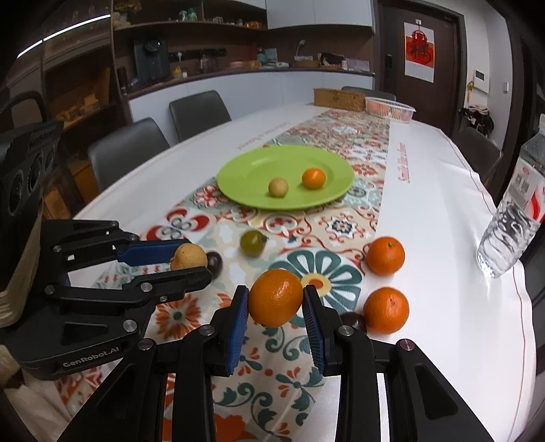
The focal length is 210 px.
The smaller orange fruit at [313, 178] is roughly 3 centimeters across.
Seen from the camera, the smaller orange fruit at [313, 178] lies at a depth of 29 centimeters.
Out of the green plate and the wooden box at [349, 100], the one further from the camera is the wooden box.
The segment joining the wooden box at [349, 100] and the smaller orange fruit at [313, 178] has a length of 83 centimeters.
